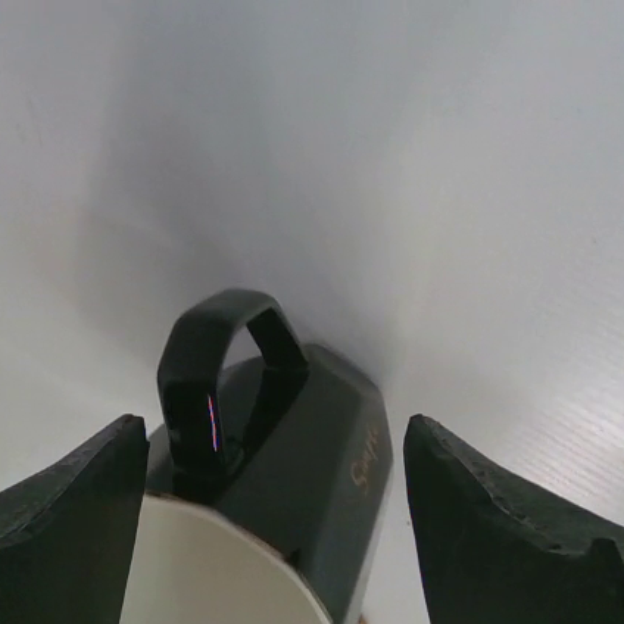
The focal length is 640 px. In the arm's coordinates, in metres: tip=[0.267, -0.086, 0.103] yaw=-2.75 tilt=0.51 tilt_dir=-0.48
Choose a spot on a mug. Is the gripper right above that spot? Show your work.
Mug: at (271, 456)
Going straight down, the gripper lands at: (367, 279)
Gap right in the image ≈ -0.005 m
Gap up in the image ≈ -0.018 m
Image right, in the arm's axes = (cos(yaw), sin(yaw)) = (cos(-2.75), sin(-2.75)) = (-0.924, -0.382)
Image up, in the arm's axes = (-sin(yaw), cos(yaw)) = (0.382, -0.924)
Move = gap right * image right + gap up * image up = -0.005 * (-0.924, -0.382) + (-0.018) * (0.382, -0.924) = (-0.002, 0.019) m
Target = tip + move = (0.267, -0.086) + (-0.002, 0.019) = (0.265, -0.067) m
Distance to move = sqrt((-0.002)^2 + 0.019^2) = 0.019 m
Lined up (within 0.02 m)? 0.019 < 0.02, so yes
